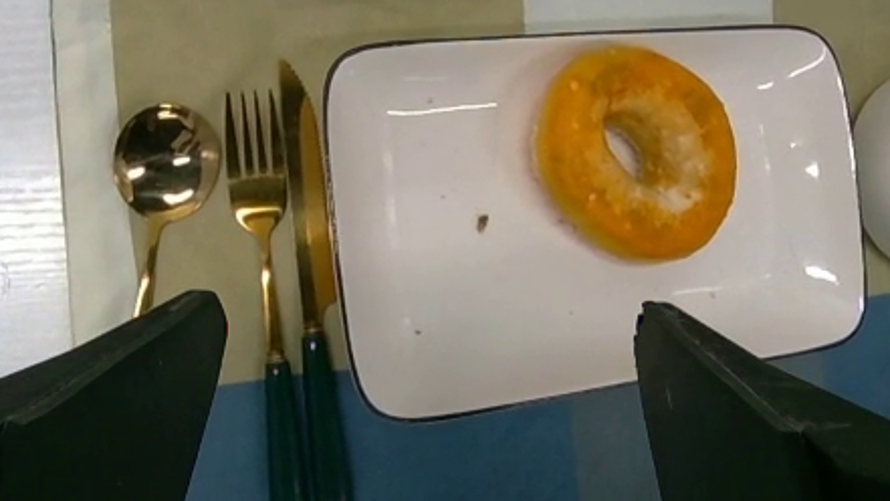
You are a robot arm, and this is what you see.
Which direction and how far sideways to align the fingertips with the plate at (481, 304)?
I'd say 0.6 inches to the right.
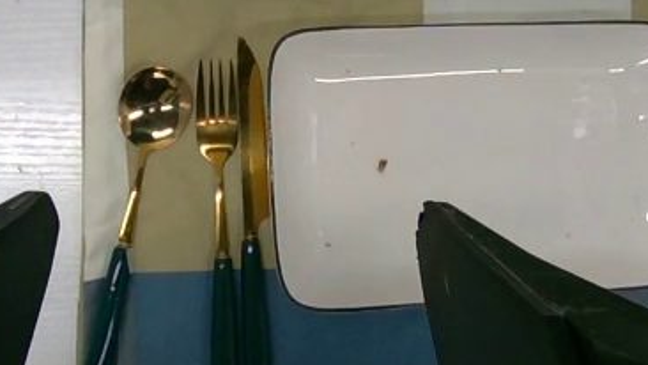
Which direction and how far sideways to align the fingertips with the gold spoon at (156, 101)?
I'd say 2.0 inches to the left.
